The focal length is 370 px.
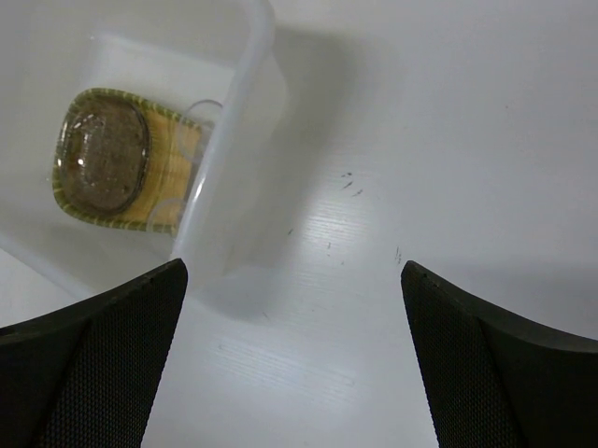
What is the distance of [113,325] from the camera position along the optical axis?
9.3cm

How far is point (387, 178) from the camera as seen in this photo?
37.2cm

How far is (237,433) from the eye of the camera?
0.42 m

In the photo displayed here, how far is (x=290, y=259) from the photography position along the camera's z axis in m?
0.40

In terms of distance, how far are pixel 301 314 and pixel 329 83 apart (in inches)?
9.90

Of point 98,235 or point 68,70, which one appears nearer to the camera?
point 98,235

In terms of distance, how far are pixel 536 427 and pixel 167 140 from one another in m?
0.44

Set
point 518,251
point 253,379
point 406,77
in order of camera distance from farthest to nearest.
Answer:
point 253,379 → point 406,77 → point 518,251

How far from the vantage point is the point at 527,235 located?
1.078ft

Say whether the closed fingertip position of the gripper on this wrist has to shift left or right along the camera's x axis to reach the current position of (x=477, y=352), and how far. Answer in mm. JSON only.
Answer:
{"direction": "right", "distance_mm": 44}

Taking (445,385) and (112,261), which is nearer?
(445,385)

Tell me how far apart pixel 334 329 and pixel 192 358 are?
185 millimetres

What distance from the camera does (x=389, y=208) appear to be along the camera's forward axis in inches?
14.58

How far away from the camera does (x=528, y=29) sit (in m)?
0.33

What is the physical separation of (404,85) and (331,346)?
0.918ft

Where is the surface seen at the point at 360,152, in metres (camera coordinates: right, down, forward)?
(0.055, -0.071, 0.382)

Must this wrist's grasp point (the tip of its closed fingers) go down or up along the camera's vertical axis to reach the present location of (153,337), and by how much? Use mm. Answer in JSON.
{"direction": "down", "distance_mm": 18}

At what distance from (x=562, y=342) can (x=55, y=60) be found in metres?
0.62

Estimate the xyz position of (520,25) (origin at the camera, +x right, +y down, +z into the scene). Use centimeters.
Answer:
(19.7, -18.1, 33.5)

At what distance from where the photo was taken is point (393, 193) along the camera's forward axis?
36.9cm

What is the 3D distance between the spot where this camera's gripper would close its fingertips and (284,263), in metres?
0.26

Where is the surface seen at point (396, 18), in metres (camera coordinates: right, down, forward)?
(0.091, -0.208, 0.373)

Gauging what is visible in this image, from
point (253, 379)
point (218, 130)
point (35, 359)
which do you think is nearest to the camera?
point (35, 359)

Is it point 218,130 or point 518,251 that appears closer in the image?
point 218,130

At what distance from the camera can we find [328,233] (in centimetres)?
39.1

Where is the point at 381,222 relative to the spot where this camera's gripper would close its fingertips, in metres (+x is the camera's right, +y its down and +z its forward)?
(0.081, -0.018, 0.223)

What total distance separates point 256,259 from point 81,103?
1.012 ft
